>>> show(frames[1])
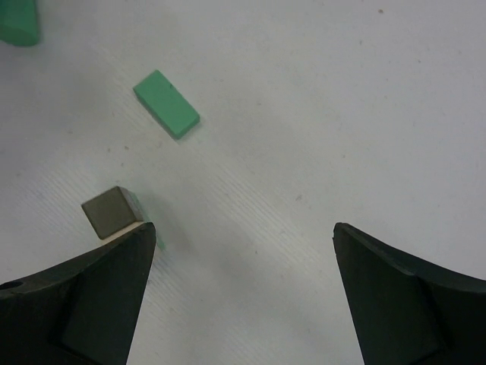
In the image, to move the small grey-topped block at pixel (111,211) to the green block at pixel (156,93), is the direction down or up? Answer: Up.
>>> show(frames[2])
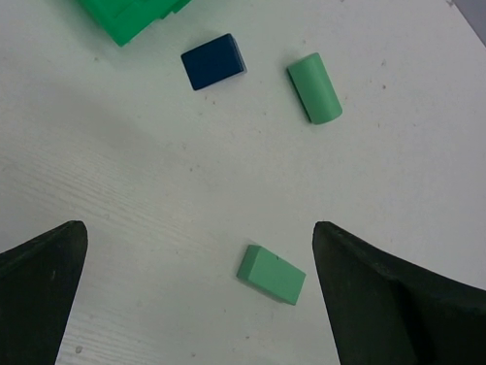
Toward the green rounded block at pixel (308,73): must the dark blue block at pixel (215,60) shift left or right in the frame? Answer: Right.
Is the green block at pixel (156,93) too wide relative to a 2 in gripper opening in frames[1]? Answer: No.
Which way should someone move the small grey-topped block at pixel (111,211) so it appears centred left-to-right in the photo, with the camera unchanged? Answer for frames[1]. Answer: Right.
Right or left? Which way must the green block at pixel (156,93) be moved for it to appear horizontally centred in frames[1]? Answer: Right.
